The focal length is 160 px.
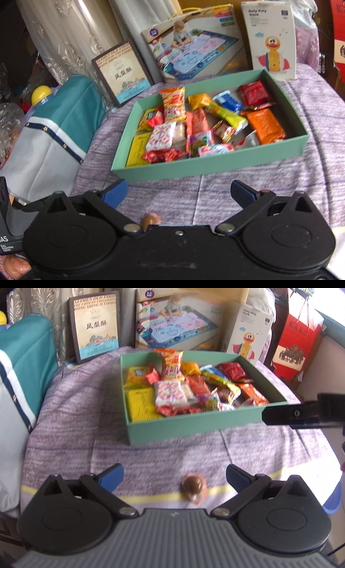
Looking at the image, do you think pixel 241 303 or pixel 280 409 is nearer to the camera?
pixel 280 409

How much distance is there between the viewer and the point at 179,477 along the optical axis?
0.785 ft

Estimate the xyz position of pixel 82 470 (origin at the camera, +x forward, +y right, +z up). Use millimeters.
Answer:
(222, -148, -71)

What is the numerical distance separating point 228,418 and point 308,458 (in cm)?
25.1

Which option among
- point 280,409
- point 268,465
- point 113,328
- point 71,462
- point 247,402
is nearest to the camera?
point 280,409

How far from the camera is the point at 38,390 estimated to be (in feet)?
1.027

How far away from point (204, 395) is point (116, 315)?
39.5 centimetres

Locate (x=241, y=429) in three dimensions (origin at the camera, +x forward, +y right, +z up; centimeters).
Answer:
(32.3, 14.4, -0.6)

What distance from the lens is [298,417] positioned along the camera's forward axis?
102 millimetres

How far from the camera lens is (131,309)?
405 millimetres

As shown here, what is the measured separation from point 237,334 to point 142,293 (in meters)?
0.343

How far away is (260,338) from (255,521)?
23.64 inches

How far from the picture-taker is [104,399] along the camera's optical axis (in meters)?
0.327

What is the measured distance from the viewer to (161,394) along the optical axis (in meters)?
0.307

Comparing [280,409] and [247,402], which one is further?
[247,402]

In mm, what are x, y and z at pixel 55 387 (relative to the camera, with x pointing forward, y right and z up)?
(318, -301, 101)

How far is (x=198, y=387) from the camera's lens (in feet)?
1.202

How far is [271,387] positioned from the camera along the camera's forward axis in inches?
14.60

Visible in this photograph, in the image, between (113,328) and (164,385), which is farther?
(113,328)

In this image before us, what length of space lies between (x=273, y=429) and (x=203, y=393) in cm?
19.6

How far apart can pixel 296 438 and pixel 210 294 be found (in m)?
0.521

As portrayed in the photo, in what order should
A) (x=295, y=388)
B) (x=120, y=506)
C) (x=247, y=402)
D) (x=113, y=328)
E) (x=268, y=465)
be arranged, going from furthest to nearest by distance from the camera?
(x=295, y=388) → (x=113, y=328) → (x=247, y=402) → (x=268, y=465) → (x=120, y=506)

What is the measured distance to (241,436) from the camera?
0.312 m
